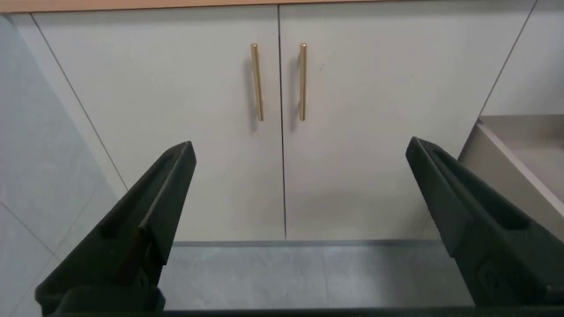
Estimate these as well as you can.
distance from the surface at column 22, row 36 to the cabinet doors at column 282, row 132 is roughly 49.6 cm
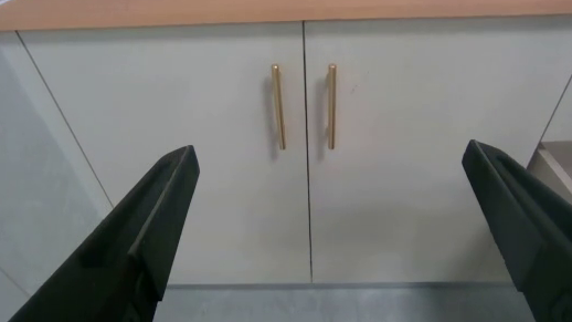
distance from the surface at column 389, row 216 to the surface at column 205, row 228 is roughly 39.5 cm
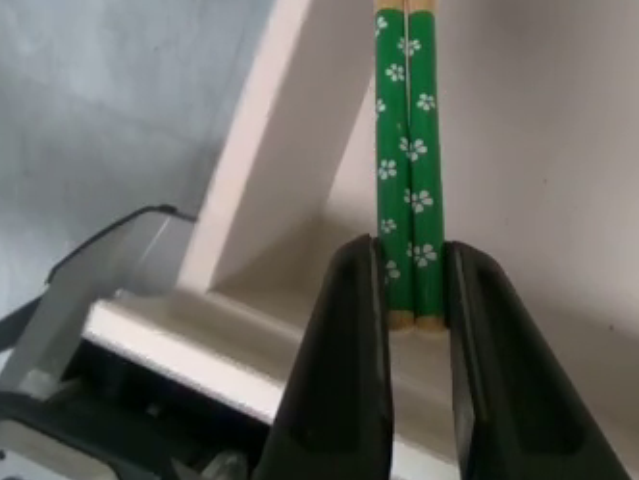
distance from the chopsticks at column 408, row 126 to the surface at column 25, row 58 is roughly 103.2 cm
